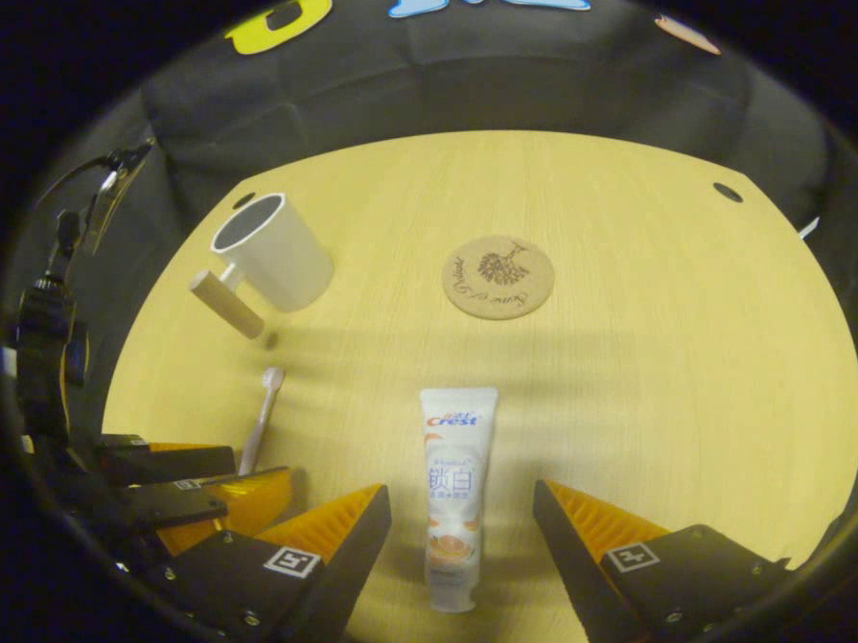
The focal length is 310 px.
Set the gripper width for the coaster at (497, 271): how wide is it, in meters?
Roughly 0.089 meters.

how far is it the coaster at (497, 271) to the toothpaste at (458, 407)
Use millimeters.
~128 millimeters

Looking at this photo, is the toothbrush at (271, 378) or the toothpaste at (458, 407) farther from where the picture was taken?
The toothbrush is the farther one.

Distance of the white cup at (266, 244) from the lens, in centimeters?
Approximately 17.5 centimeters.

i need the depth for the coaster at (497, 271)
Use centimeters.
23.9 centimeters from the camera.

